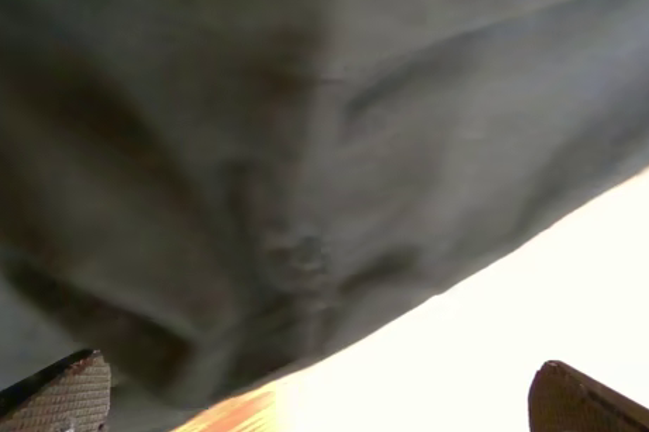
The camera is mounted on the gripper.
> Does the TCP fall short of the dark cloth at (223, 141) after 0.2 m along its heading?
No
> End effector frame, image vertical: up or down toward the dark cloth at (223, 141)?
The answer is up.
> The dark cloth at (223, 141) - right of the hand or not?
No
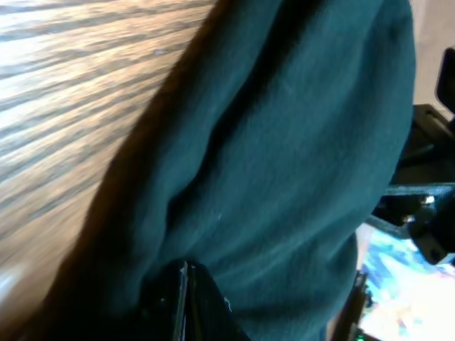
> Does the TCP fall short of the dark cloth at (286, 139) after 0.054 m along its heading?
No
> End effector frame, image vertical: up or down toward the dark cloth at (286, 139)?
The answer is up.
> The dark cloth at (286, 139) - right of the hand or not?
Yes
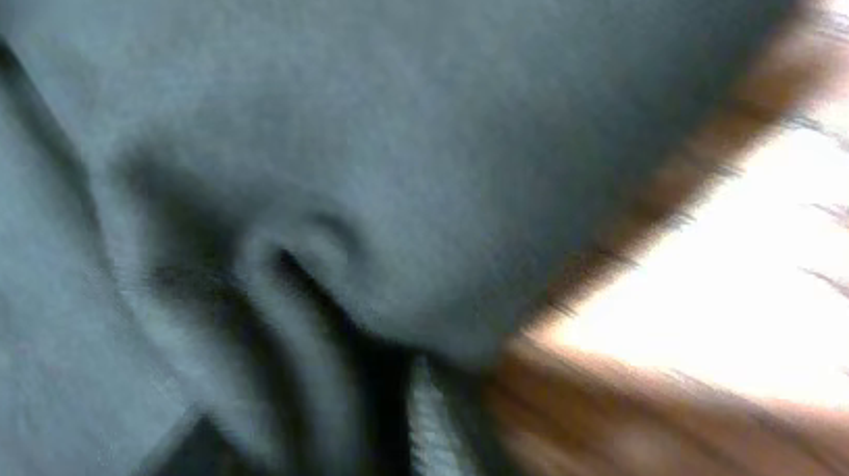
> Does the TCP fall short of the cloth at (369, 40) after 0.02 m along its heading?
Yes
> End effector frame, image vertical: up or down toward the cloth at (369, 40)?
The answer is up.
